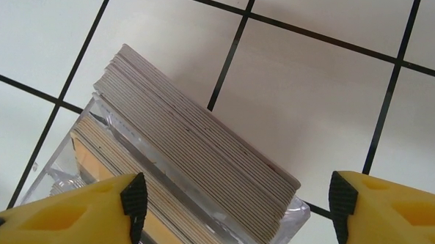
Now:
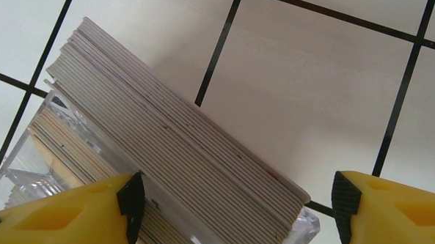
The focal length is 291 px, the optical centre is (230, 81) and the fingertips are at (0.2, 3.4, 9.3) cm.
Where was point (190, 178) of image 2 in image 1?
[207, 170]
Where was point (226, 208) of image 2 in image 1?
[235, 193]
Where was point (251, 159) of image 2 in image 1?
[254, 155]
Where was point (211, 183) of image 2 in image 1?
[223, 174]
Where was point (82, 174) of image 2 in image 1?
[115, 170]
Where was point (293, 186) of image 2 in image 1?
[286, 175]
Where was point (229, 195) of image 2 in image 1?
[238, 183]
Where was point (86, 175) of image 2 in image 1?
[118, 171]
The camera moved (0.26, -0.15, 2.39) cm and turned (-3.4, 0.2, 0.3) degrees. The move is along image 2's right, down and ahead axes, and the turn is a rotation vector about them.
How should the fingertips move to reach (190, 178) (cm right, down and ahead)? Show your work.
In image 1: (207, 170)
Lens distortion: small
Corrected for the turn = (207, 170) rotated by (3.4, -0.2, -0.3) degrees = (207, 152)
Disparity in y = 152 - 178 = -26 px
Pixels from centre = 152 - 81 = 71 px
Depth = (focal length * move down - pixels from centre * move ahead) / disparity = (291 * (-0.15) - 71 * 2.39) / (-26) = (-43.65 - 169.69) / (-26) = -213.34 / (-26) = 8.2 cm
Right of the camera = (x - centre x) * depth / focal length = (190 - 230) * 8.2 / 291 = -1.1 cm
Down from the camera = (y - centre y) * depth / focal length = (178 - 81) * 8.2 / 291 = 2.7 cm
Offset = (right, down, depth) - fingertips = (-1.1, 2.7, 8.2) - (0.2, 3.4, 9.3) = (-1.3, -0.7, -1.1) cm
If I closed now, would that point be between the fingertips? maybe
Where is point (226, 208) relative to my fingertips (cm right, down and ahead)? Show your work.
In image 1: (235, 193)
Lens distortion: small
Corrected for the turn = (235, 193) rotated by (3.4, -0.2, -0.3) degrees = (234, 174)
Disparity in y = 174 - 208 = -34 px
Pixels from centre = 174 - 81 = 93 px
Depth = (focal length * move down - pixels from centre * move ahead) / disparity = (291 * (-0.15) - 93 * 2.39) / (-34) = (-43.65 - 222.27) / (-34) = -265.92 / (-34) = 7.8 cm
Right of the camera = (x - centre x) * depth / focal length = (226 - 230) * 7.8 / 291 = -0.1 cm
Down from the camera = (y - centre y) * depth / focal length = (208 - 81) * 7.8 / 291 = 3.4 cm
Offset = (right, down, depth) - fingertips = (-0.1, 3.4, 7.8) - (0.2, 3.4, 9.3) = (-0.3, 0.0, -1.5) cm
If I closed now, would that point be between the fingertips? yes
